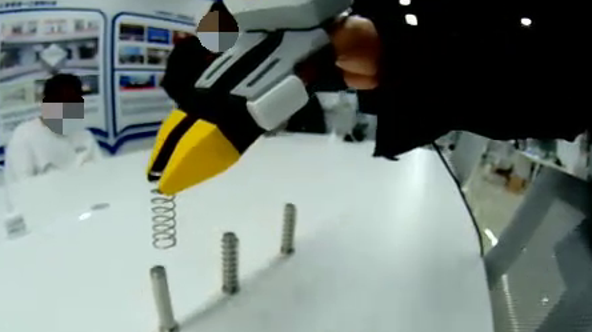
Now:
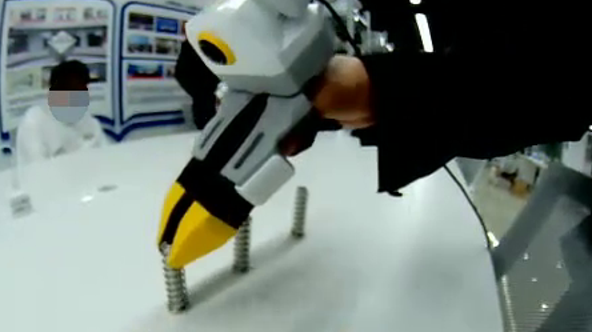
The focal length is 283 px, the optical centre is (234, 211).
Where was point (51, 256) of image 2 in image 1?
[46, 278]
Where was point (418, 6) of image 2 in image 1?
[407, 6]
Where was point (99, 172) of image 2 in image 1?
[92, 188]
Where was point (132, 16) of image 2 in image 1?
[123, 27]
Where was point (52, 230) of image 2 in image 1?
[47, 250]
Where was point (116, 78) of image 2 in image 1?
[109, 89]
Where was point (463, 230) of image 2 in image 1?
[457, 235]
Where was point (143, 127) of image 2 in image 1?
[136, 138]
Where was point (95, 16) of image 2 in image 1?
[86, 28]
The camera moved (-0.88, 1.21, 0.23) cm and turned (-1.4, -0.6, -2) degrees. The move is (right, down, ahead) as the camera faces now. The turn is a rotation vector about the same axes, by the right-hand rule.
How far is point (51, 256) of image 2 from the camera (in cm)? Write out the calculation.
Match in image 1: (46, 278)
Lens distortion: too large to triangulate
Depth ~ 26.4 cm
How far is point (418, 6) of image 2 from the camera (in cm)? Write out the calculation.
Match in image 1: (407, 6)
Lens distortion: too large to triangulate
Depth ~ 260.2 cm
